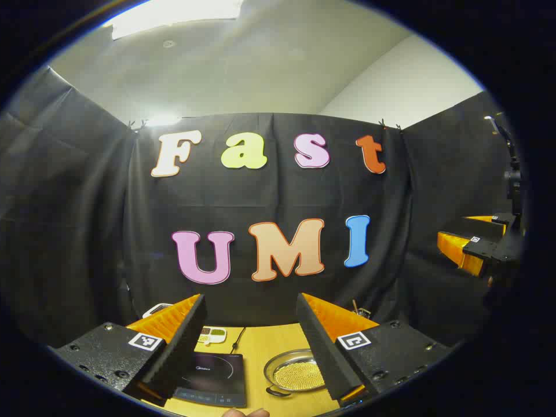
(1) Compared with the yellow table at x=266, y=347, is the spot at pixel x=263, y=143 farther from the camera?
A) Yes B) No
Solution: A) Yes
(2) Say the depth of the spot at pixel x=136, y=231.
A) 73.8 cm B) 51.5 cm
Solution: A) 73.8 cm
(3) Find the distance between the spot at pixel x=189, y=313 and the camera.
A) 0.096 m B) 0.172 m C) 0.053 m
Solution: A) 0.096 m
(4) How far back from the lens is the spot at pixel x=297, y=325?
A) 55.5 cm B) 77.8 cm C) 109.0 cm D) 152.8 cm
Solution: B) 77.8 cm
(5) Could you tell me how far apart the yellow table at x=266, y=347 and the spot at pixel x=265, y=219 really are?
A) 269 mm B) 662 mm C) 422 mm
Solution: B) 662 mm
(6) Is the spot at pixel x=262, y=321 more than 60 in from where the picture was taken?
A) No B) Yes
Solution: A) No
